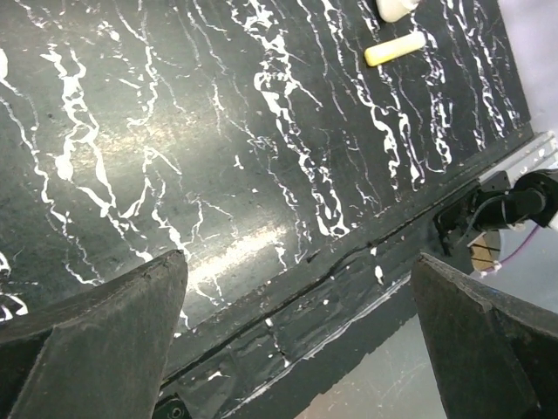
Pixel [496, 239] sits 0.61 m from the camera.
Pixel [241, 156] sits 0.41 m from the camera.
From the viewpoint of this photo, pixel [111, 30] is 0.36 m away.
Straight-line distance, pixel [71, 272] to pixel [241, 156]: 0.19 m.
